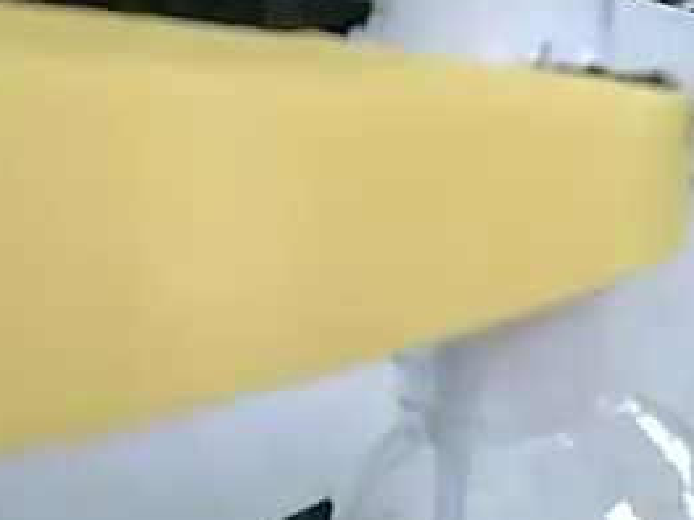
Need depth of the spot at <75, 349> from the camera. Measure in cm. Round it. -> 6
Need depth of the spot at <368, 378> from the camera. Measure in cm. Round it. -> 39
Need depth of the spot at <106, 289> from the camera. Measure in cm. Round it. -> 6
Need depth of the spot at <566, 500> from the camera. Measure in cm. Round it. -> 11
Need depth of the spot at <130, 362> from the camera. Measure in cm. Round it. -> 7
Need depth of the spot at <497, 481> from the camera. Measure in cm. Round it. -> 11
